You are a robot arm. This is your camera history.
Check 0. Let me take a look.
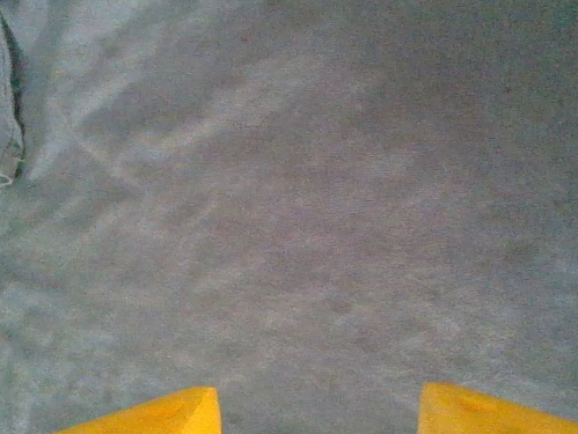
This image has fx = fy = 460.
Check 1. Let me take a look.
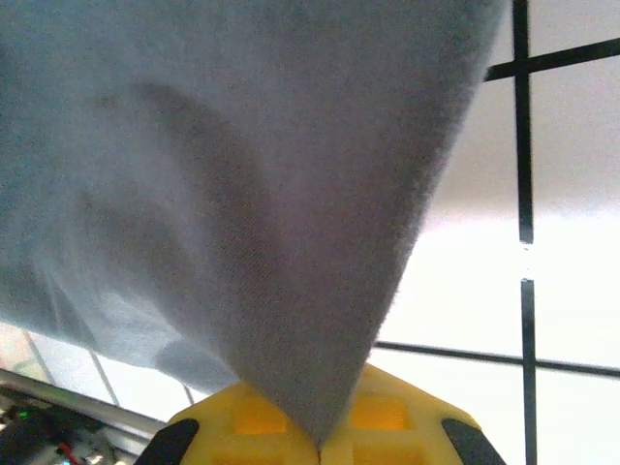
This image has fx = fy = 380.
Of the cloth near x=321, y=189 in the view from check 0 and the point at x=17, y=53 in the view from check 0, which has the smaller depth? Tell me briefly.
The cloth near x=321, y=189 in the view from check 0 is the nearer one.
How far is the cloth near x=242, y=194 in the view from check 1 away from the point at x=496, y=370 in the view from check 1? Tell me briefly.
Best guess: 11.4 cm.
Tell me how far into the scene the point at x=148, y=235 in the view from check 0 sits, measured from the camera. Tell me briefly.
24.8 cm, roughly.
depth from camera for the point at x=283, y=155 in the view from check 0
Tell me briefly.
It's 20.4 cm away.
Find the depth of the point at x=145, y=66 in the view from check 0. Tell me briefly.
About 24.2 cm.
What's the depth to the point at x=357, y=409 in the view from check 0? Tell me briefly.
Roughly 19.1 cm.
